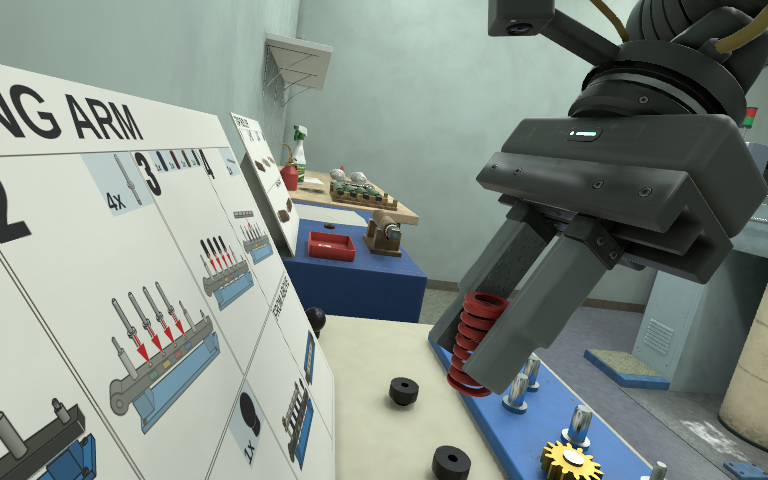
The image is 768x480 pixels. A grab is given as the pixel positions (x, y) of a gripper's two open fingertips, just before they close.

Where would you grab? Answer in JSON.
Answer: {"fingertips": [[378, 392], [426, 404]]}

